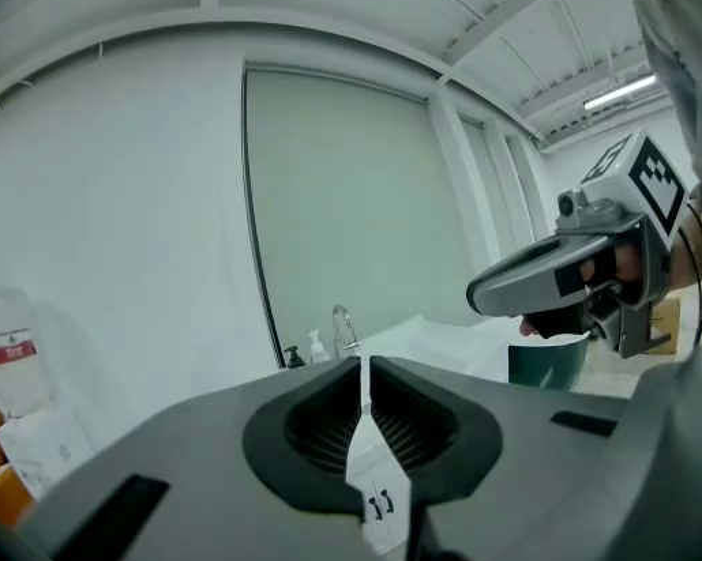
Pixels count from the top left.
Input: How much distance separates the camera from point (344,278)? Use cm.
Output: Approximately 108.9 cm.
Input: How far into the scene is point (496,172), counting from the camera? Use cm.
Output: Approximately 192.5 cm.
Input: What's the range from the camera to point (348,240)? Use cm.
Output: Approximately 110.6 cm.
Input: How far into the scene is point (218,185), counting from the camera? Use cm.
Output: Approximately 70.0 cm.
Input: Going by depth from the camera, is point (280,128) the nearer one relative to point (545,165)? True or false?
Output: True.
